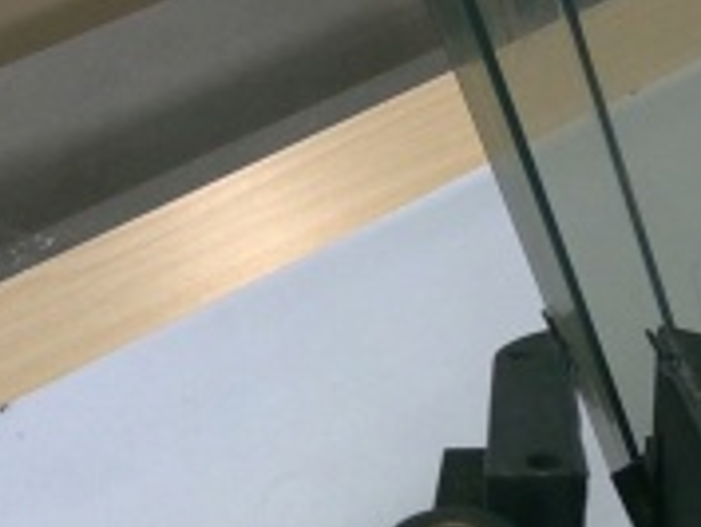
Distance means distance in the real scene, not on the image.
Q1. Any idea how far the spot at (374, 164) is from the spot at (382, 330)?
A1. Best guess: 0.112 m.

Q2. Between the spot at (675, 521) and the spot at (382, 330), how much farther out is the latter?
A2. 0.142 m farther.

Q3. Estimate depth: the spot at (374, 164).
A3. 0.321 m or so.

